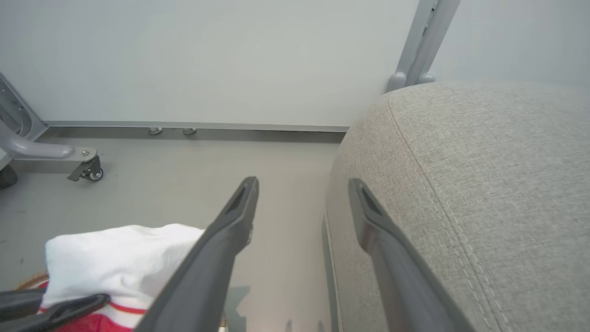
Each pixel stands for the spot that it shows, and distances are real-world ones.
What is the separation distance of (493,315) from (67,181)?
2.769 feet

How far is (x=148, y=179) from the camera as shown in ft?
1.910

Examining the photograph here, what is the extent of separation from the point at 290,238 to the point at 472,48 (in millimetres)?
576

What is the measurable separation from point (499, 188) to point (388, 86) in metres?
0.448

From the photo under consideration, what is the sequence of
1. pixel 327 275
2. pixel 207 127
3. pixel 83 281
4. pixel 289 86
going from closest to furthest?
pixel 83 281 < pixel 327 275 < pixel 289 86 < pixel 207 127

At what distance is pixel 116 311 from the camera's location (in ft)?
0.509

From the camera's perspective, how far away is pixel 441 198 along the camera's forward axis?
0.549 ft

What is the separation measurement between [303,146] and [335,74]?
0.768ft

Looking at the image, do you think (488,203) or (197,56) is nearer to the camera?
(488,203)

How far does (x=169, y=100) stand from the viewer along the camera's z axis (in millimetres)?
571

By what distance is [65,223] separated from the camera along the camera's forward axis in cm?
48.9

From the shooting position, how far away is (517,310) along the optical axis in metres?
0.113

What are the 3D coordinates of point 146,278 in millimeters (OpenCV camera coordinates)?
(-116, 88, 173)

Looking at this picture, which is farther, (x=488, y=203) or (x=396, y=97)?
(x=396, y=97)

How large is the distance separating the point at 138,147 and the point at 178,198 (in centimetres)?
25.1

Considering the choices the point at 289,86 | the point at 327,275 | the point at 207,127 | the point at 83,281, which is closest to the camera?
the point at 83,281

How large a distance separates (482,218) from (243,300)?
0.394m

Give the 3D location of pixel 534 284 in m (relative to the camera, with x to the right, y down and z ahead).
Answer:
(0.132, 0.065, 0.115)

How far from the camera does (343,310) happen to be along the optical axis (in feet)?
0.881

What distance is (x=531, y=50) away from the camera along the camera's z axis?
47.5cm

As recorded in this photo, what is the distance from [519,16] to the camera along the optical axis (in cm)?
42.8

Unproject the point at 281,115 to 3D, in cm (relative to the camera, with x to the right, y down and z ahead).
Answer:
(-3.5, -13.7, 60.9)

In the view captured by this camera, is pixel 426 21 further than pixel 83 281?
Yes
